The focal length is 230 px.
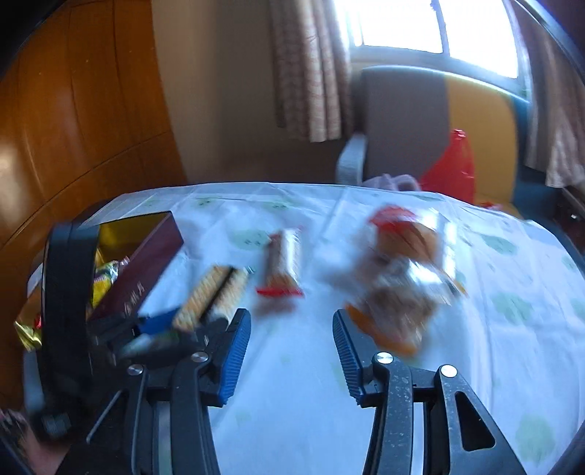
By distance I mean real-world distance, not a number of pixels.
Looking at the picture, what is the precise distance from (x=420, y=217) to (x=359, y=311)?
0.371ft

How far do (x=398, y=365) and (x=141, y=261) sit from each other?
0.26 meters

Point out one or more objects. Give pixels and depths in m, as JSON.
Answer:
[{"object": "bagged pastry", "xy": [399, 303], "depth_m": 0.151}]

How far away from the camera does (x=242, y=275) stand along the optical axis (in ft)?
0.72

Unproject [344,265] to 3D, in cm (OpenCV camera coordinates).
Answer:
(5.6, 1.1, 23.2)

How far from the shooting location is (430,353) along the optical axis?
0.14m

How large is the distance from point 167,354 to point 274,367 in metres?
0.08

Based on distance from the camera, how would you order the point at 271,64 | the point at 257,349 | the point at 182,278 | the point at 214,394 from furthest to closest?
1. the point at 271,64
2. the point at 182,278
3. the point at 257,349
4. the point at 214,394

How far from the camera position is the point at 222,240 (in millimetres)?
301

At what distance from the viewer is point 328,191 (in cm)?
37.2

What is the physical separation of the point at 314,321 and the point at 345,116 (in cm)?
103.8

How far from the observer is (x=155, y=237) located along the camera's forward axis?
248 millimetres

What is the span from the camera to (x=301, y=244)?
0.27m

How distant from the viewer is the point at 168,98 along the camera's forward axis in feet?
4.16

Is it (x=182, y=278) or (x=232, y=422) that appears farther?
(x=182, y=278)

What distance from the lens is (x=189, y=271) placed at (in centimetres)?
25.8

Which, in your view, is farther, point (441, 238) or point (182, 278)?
point (182, 278)

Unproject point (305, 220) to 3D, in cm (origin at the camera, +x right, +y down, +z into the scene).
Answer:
(2.0, -4.8, 30.8)
